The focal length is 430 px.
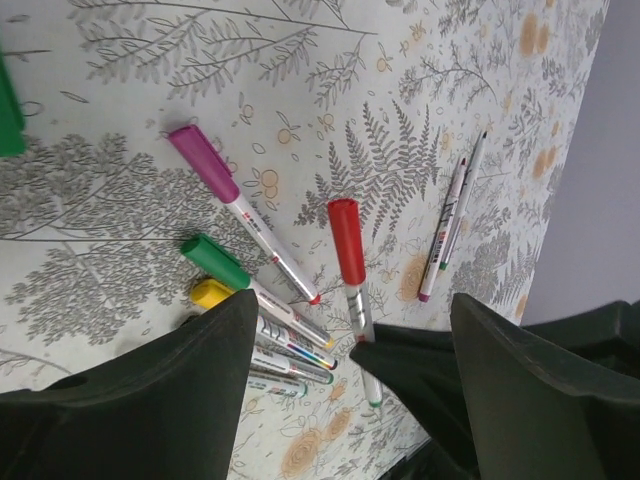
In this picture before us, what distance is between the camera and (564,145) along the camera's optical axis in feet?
1.91

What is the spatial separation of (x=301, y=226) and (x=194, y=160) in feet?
0.29

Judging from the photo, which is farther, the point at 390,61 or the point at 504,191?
the point at 504,191

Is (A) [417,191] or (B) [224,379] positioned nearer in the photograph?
(B) [224,379]

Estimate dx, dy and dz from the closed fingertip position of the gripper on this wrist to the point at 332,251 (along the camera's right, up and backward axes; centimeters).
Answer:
(-0.4, 1.3, -14.4)

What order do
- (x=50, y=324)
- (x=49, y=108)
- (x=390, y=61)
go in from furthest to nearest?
(x=390, y=61)
(x=50, y=324)
(x=49, y=108)

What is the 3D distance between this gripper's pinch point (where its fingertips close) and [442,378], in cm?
6.9

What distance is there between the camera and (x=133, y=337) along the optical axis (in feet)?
0.68

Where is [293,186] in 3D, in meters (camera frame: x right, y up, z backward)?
(-0.015, 0.031, -0.251)

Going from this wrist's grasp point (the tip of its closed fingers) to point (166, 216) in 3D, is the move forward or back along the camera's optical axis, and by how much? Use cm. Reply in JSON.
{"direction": "forward", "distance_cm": 5.4}

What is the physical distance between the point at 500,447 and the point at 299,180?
18.7cm

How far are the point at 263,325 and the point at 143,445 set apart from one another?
181 mm

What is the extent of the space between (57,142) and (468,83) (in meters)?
0.30

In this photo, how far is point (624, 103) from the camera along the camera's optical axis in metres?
0.58

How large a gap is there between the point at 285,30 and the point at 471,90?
207 millimetres

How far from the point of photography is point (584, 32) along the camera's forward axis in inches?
20.26

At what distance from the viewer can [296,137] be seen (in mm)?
242

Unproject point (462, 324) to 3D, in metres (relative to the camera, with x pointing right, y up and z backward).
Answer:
(0.043, -0.026, -0.126)

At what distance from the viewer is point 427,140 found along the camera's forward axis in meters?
0.33

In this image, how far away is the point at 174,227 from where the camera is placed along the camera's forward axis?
8.15 inches

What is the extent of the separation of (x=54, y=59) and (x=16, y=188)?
47mm

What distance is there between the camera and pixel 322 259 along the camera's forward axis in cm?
28.8

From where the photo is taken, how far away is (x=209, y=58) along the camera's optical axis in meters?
0.19

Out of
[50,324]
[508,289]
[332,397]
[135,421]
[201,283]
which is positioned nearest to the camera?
[135,421]

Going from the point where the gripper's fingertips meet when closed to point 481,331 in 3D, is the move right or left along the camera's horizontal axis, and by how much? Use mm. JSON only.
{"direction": "right", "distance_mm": 29}

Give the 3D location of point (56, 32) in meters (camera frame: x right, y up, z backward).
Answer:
(-0.089, 0.071, -0.156)

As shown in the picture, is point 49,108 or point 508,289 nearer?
point 49,108
